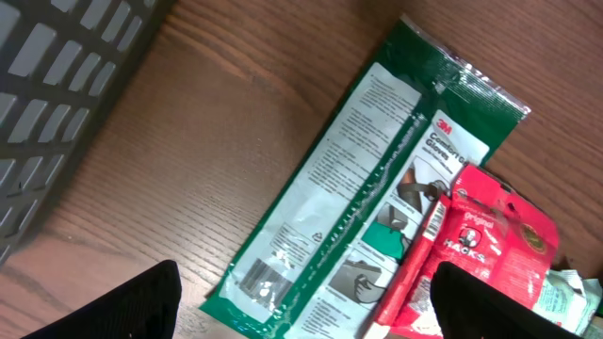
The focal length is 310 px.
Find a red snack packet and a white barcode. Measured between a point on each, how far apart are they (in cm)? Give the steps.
Red snack packet: at (497, 240), depth ≈ 24.7 cm
White barcode: at (265, 285), depth ≈ 25.7 cm
Difference in the image plane ≈ 19.4 cm
Depth difference = 25.7 - 24.7 = 1.0 cm
Distance = √(difference in the image plane² + depth difference²) = √(19.4² + 1.0²) = 19.4 cm
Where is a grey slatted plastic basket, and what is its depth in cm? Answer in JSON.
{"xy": [73, 41], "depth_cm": 15.7}
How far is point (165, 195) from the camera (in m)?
0.27
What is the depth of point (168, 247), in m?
0.27
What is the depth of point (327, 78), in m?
0.27
